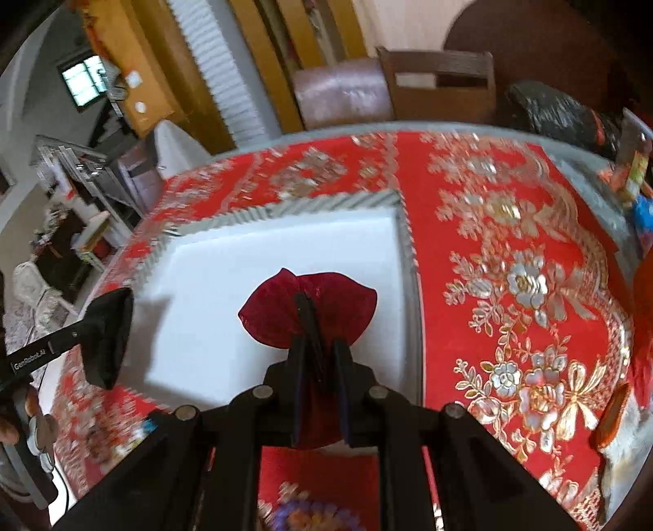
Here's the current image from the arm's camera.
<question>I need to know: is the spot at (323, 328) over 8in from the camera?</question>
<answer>no</answer>
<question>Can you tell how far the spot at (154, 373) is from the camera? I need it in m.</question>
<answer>It's roughly 0.22m from the lens.</answer>
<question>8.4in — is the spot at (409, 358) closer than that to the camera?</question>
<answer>yes</answer>
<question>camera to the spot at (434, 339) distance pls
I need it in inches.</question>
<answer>The spot at (434, 339) sits about 7in away.</answer>
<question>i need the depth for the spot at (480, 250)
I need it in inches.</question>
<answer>It's 8in away.</answer>
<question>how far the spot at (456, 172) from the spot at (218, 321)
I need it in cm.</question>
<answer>35cm or so.</answer>
